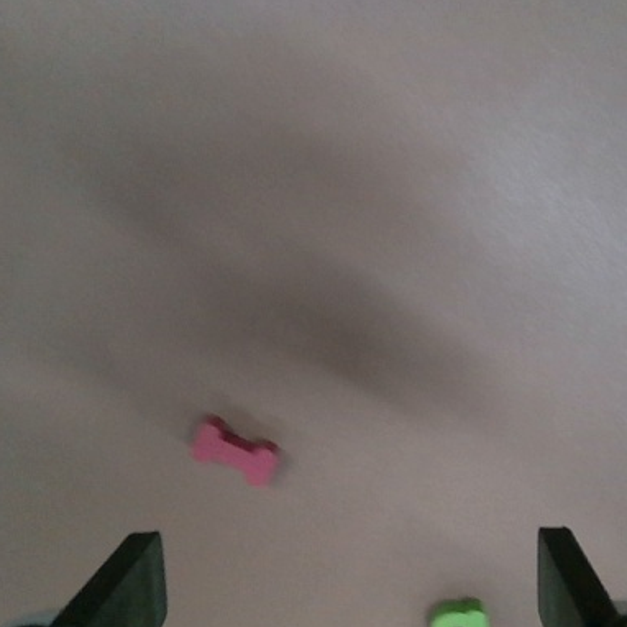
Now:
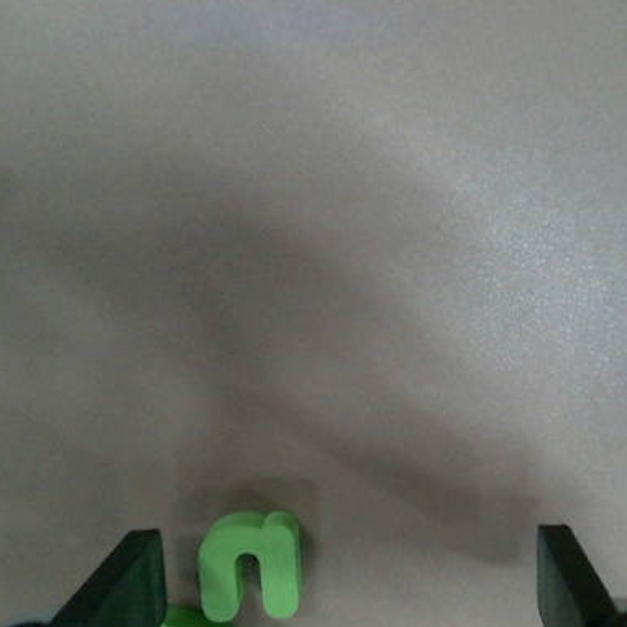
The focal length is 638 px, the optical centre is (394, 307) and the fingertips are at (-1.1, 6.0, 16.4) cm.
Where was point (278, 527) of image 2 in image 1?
[474, 611]
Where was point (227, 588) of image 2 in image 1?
out of view
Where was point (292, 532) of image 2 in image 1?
[483, 613]
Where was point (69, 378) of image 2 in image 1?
[338, 537]
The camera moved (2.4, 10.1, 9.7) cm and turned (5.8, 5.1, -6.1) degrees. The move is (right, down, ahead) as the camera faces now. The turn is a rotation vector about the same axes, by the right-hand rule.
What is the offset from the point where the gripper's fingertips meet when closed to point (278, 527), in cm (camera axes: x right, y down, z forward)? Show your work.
Same point in image 1: (474, 611)
Lens distortion: small
With the camera's turn undone = (474, 611) rotated by (-5.8, -5.1, 6.1) degrees = (382, 697)
Shift in y = 697 - 527 = 170 px
Pixels from centre = 697 - 307 = 390 px
Depth = (focal length × move down - pixels from centre × move ahead) / shift = (638 × 10.1 - 390 × 9.7) / 170 = (6443.8 - 3783) / 170 = 2660.8 / 170 = 15.7 cm
Right of the camera = (x - centre x) × depth / focal length = (278 - 394) × 15.7 / 638 = -2.9 cm
Down from the camera = (y - centre y) × depth / focal length = (527 - 307) × 15.7 / 638 = 5.4 cm
Offset = (right, down, depth) - fingertips = (-2.9, 5.4, 15.7) - (-1.1, 6.0, 16.4) = (-1.8, -0.6, -0.7) cm
Would the fingertips close on that exact spot? yes
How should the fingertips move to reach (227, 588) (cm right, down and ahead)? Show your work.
Same point in image 1: out of view, so can't triangulate
Depth by eye ≈ 15.0 cm
Right of the camera = (x - centre x) × depth / focal length = (227 - 394) × 15.0 / 638 = -3.9 cm
Down from the camera = (y - centre y) × depth / focal length = (588 - 307) × 15.0 / 638 = 6.6 cm
Offset = (right, down, depth) - fingertips = (-3.9, 6.6, 15.0) - (-1.1, 6.0, 16.4) = (-2.8, 0.6, -1.4) cm
Would the fingertips close on that exact spot? maybe
